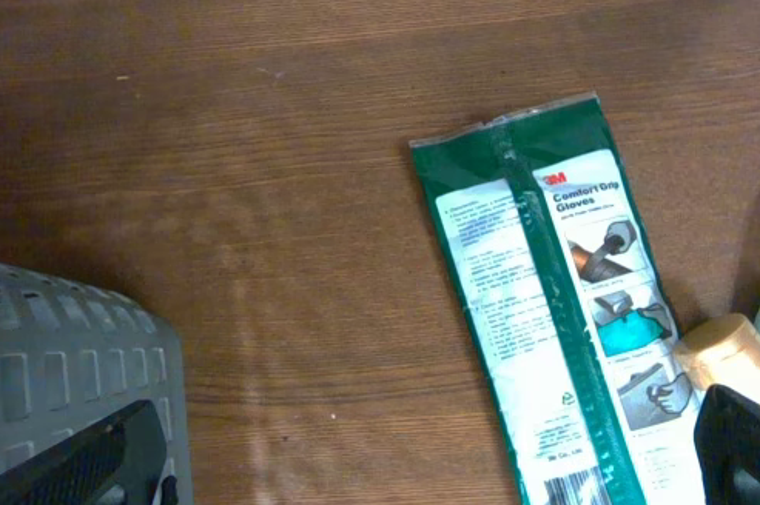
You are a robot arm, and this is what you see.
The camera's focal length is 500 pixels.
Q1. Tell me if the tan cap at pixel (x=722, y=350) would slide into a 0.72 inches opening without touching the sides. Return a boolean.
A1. false

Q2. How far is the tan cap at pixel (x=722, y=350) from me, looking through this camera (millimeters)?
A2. 294 millimeters

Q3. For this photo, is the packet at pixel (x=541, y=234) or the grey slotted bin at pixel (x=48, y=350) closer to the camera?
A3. the grey slotted bin

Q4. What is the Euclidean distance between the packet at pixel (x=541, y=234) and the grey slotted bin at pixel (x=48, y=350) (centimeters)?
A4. 27.9 centimeters

